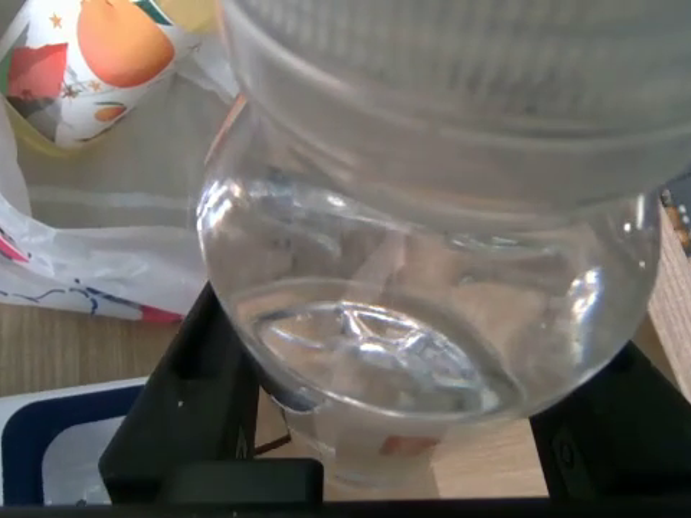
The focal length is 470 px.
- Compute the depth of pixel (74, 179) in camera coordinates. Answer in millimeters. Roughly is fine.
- 265 mm.
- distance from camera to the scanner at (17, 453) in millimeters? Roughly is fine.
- 154 mm.
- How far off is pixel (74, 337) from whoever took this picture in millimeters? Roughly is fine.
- 237 mm.
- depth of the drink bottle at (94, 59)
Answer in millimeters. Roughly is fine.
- 213 mm.
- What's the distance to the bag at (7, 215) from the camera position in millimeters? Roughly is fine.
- 181 mm.
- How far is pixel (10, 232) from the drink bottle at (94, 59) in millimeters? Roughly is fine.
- 87 mm.
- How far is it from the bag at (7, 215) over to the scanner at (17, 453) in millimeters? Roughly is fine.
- 90 mm.
